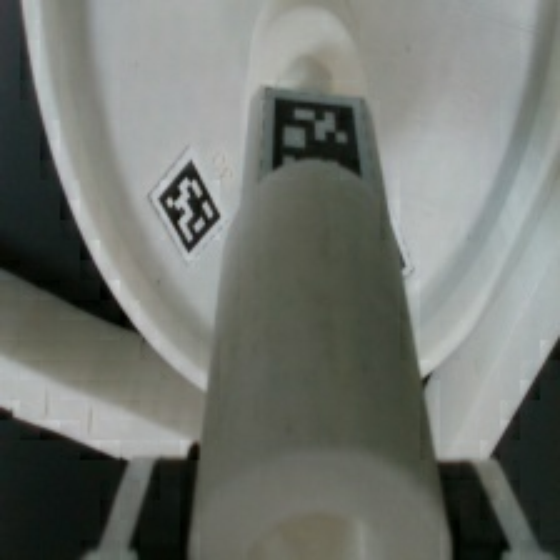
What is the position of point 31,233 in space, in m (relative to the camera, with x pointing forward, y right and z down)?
(0.187, -0.119, -0.011)

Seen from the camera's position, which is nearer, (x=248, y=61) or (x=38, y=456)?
(x=248, y=61)

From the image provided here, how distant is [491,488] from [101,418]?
0.17 m

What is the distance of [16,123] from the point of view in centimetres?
16.9

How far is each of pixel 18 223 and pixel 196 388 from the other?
3.67 inches

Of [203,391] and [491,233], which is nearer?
[491,233]

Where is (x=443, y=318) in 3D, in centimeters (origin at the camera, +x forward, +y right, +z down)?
(18.8, 7.6, 1.2)

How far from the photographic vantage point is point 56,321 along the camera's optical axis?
0.19m

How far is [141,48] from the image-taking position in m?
0.15

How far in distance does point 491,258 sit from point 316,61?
0.10 metres

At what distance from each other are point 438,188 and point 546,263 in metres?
0.04

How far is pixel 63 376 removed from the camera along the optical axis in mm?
181

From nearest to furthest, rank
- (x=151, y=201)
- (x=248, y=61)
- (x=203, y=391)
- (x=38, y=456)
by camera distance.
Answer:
(x=248, y=61), (x=151, y=201), (x=203, y=391), (x=38, y=456)

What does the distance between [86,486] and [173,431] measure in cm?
10.0

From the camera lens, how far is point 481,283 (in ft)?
0.59

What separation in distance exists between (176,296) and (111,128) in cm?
5.3

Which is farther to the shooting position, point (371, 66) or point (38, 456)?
point (38, 456)

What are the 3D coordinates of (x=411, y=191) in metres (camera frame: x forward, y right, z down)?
(0.175, 0.056, -0.021)

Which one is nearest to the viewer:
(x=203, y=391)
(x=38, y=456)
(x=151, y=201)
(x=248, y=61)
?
(x=248, y=61)

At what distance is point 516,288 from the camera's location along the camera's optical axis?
6.68 inches

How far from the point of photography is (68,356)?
0.607ft

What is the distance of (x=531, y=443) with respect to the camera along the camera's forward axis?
23.1cm

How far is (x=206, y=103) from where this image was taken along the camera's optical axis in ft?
0.53
